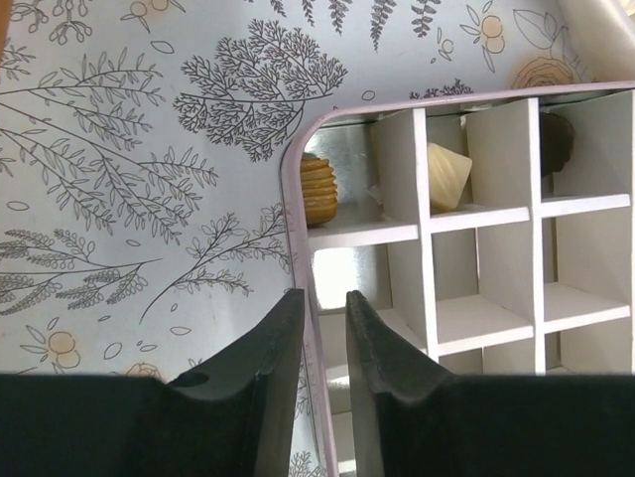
[request] am i right that the surface at column 388, row 447 is further from camera than the surface at column 516, row 166
Reply YES or NO.
[reply] NO
[request] How far off is the surface at column 472, row 19 from whoever took this picture?
[reply] Approximately 0.198 m.
[request] What's the camera's distance to the surface at column 85, row 167?
[reply] I'd estimate 0.182 m.
[request] Estimate the camera's range to the surface at column 188, row 164.
[reply] The depth is 0.188 m.
[request] Find the distance between the surface at column 284, row 168 and the camera.
[reply] The camera is 0.191 m from the surface at column 284, row 168.
